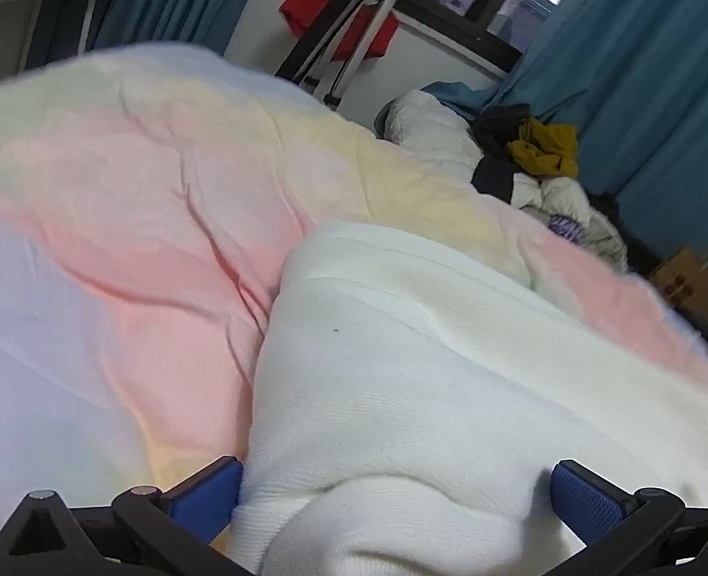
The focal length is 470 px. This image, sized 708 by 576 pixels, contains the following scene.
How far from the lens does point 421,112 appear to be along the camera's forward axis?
1326 millimetres

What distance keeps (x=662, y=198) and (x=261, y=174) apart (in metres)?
1.927

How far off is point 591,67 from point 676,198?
73.7 cm

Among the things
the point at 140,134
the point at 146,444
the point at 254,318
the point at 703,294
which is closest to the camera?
the point at 146,444

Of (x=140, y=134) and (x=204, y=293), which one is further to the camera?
(x=140, y=134)

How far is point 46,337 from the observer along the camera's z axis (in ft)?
0.632

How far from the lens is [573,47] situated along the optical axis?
1412mm

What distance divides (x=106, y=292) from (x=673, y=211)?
2.180 m

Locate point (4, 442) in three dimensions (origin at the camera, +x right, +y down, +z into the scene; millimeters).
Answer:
(-144, 55, 142)

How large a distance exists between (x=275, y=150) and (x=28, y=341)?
35.8cm

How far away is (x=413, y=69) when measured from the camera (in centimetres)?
161.4

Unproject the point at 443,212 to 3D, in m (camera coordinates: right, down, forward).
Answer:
(0.114, -0.100, 0.594)

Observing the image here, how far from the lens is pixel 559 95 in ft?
4.943

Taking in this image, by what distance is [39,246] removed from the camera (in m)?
0.223

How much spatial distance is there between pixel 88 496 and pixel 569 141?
162.0 centimetres

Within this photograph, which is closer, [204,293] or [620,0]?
[204,293]

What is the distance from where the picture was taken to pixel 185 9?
146.1cm

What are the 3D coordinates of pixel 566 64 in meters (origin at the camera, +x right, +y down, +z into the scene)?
(0.744, -0.849, 1.454)

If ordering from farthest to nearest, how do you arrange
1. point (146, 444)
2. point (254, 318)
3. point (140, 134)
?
point (140, 134) → point (254, 318) → point (146, 444)

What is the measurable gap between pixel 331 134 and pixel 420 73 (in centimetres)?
122.3

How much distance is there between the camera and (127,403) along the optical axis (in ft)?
0.652

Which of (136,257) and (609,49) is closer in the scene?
(136,257)

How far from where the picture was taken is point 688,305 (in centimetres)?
156.1
